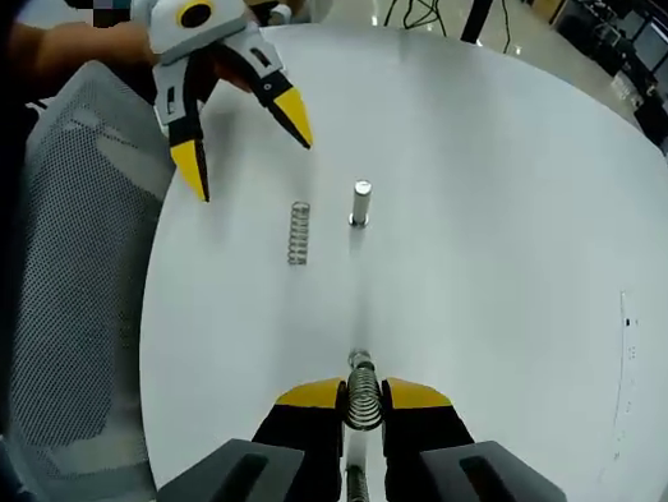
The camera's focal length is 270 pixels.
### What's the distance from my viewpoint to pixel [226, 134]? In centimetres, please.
about 27.0 cm

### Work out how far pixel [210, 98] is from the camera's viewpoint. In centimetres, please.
about 29.5 cm

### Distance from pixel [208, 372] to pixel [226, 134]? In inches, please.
about 9.6 in

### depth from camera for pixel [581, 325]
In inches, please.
about 7.5 in

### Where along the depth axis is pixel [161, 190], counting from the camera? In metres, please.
about 0.272 m

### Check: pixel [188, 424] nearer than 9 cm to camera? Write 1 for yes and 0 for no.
0

